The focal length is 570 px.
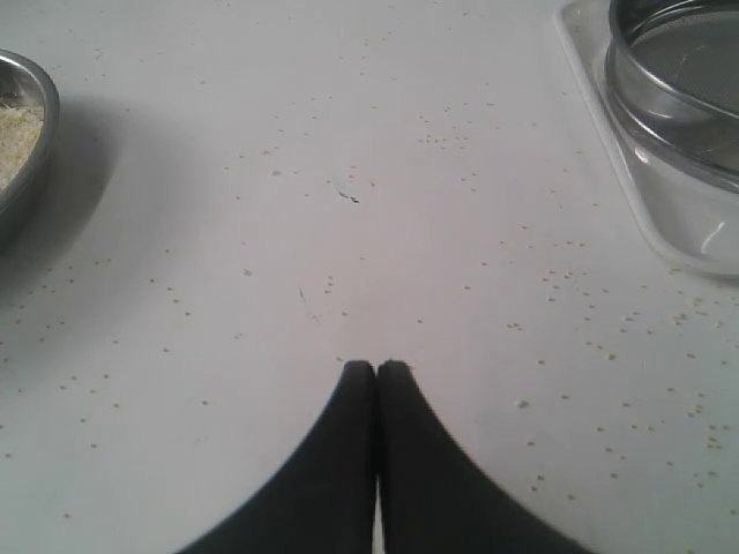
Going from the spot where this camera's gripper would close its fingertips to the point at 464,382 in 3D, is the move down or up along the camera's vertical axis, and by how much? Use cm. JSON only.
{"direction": "down", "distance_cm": 2.5}

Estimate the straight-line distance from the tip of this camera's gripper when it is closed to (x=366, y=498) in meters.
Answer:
0.047

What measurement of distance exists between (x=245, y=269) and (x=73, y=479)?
117 mm

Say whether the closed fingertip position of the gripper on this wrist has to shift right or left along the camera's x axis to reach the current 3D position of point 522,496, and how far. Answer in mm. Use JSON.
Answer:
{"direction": "right", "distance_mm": 56}

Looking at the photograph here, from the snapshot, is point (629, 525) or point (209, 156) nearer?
point (629, 525)

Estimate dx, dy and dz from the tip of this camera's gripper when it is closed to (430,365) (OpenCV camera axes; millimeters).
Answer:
(26, 18, 131)

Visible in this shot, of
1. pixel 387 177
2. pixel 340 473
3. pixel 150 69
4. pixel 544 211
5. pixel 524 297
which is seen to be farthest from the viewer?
pixel 150 69

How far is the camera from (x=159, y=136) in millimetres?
368

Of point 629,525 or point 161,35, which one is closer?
point 629,525

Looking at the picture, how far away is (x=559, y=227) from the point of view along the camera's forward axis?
29.9cm

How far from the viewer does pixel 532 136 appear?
34.8 cm

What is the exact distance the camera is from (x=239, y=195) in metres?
0.329

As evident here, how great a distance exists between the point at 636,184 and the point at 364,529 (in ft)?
0.949

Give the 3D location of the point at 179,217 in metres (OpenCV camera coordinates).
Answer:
(-0.106, -0.019, 0.320)

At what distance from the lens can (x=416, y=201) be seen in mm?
318

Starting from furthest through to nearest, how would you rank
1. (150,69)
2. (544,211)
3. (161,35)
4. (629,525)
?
(161,35) > (150,69) > (544,211) > (629,525)

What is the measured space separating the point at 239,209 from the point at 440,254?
117 mm

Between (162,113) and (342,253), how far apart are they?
17.9cm

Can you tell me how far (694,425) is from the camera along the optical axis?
22.7cm

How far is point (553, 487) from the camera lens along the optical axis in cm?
21.4

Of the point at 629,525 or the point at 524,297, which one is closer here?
the point at 629,525

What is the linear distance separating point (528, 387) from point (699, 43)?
29.3cm

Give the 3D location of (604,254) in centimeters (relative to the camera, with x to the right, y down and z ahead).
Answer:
(11.8, 0.2, 28.6)

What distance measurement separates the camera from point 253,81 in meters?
0.404

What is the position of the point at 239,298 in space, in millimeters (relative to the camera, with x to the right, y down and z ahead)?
(-63, 23, 281)

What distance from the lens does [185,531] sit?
0.698 ft

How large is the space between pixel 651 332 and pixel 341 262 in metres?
0.148
